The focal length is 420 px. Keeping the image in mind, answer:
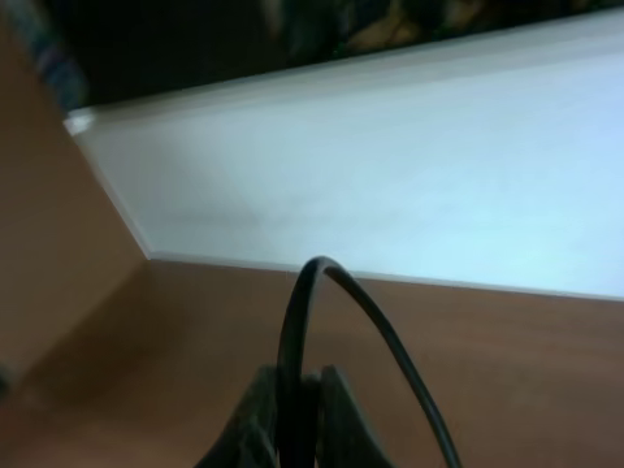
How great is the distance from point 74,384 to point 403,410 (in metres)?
0.619

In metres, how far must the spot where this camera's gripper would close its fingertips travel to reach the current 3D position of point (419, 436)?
0.520

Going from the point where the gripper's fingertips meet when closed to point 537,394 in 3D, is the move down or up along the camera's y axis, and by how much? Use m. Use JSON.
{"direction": "down", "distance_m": 0.173}

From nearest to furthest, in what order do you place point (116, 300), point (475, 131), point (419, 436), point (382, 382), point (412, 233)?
point (419, 436)
point (475, 131)
point (382, 382)
point (412, 233)
point (116, 300)

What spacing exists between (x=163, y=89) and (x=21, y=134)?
1.022 ft

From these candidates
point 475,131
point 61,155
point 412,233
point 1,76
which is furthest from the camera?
point 61,155

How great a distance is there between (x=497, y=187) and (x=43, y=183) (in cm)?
88.1

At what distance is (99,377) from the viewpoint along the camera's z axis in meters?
0.788

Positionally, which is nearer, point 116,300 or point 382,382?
point 382,382

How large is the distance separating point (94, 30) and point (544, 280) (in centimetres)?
93.5

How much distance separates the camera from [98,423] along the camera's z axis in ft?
2.290

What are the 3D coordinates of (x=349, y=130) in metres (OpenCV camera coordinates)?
(0.058, -0.162, 0.663)

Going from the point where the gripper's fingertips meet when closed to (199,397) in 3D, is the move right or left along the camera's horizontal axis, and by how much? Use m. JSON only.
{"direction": "left", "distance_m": 0.182}

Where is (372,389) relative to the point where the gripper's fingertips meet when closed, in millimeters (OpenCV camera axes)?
(90, 192, 523)

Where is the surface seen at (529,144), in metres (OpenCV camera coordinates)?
(0.288, -0.118, 0.561)

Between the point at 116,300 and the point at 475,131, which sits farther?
the point at 116,300

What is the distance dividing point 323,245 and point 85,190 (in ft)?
1.903

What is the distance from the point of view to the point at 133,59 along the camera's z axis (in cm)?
80.8

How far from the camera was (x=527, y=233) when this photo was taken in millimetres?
636

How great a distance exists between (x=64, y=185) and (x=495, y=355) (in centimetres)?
91.7

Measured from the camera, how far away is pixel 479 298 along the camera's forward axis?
2.326ft

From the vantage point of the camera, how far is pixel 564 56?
19.26 inches

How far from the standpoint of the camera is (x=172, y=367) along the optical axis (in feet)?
2.495

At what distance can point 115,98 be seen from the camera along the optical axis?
88.7 cm

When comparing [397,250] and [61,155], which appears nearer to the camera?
[397,250]

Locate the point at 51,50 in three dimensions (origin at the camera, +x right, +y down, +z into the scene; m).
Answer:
(-0.559, -0.394, 0.884)

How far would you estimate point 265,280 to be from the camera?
90.5cm
